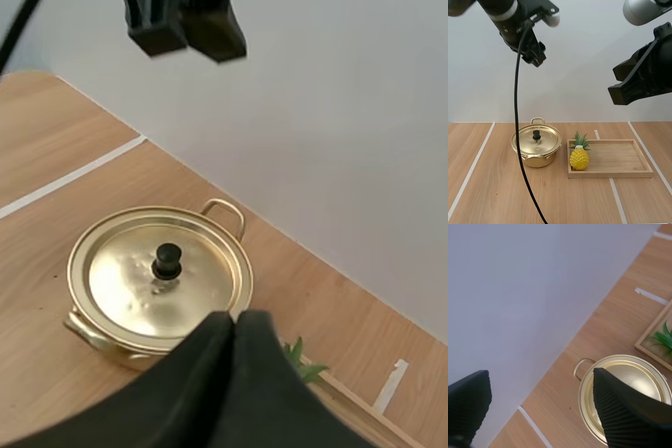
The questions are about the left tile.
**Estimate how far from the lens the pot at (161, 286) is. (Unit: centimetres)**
50.7 centimetres

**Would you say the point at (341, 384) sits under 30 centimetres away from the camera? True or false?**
false

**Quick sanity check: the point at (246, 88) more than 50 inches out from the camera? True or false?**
false

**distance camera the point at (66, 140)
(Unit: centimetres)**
73.1 centimetres

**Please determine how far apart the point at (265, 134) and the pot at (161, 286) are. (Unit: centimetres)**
22.6 centimetres

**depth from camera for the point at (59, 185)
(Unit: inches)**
26.5 inches

